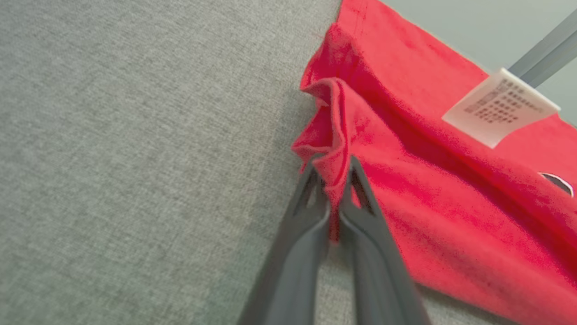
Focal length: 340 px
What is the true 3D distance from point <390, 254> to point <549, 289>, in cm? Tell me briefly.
Straight-line distance, point <390, 254> to point <549, 289>: 10.6 cm.
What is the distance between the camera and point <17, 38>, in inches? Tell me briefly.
In camera coordinates, point <17, 38> has a depth of 5.1 in.
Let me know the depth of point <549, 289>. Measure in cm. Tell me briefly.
In camera coordinates, point <549, 289> has a depth of 12.8 cm.
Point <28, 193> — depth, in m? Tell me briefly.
From the viewpoint of this photo, point <28, 193> is 0.104 m away.
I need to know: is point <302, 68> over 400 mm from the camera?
Nope.
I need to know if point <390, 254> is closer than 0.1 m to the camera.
Yep.
